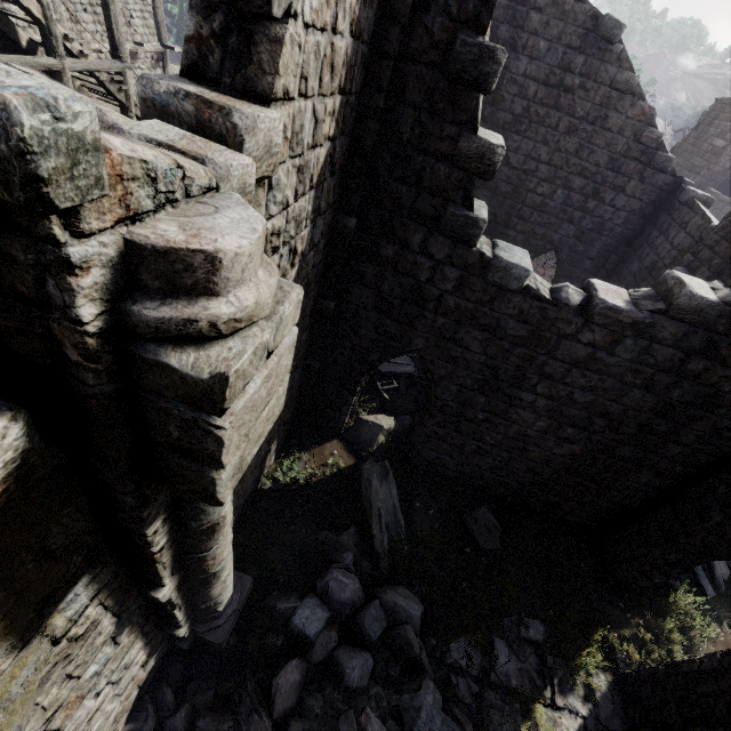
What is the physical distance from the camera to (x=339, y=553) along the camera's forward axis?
7781mm

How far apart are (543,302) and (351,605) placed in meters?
6.64

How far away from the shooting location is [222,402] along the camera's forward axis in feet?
5.65

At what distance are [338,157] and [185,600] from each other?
19.7 feet

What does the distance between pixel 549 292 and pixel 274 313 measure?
5784 mm

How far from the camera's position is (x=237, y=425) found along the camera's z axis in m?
2.01

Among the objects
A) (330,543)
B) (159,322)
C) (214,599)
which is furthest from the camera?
(330,543)

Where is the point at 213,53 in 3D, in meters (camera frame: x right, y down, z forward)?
(-1.07, -2.19, 2.56)

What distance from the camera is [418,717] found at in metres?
6.02

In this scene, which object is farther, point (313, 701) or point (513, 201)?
point (513, 201)

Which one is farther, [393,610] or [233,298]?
[393,610]

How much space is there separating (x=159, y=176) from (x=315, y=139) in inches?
113

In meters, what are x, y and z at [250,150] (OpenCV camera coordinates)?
(-0.78, -1.46, 2.47)

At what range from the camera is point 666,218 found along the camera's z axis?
1211 centimetres

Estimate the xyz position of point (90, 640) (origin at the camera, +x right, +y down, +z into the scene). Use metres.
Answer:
(-2.37, 2.37, 3.15)

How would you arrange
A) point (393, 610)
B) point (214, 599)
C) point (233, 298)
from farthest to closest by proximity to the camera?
point (393, 610) > point (214, 599) > point (233, 298)

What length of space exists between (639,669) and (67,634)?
33.1 feet

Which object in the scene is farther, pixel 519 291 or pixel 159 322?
pixel 519 291

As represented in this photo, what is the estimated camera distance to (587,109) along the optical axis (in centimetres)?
1158

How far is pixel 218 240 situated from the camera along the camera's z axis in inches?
61.9

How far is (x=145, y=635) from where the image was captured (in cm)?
452

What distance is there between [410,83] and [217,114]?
12.4 feet

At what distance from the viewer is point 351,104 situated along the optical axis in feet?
15.1
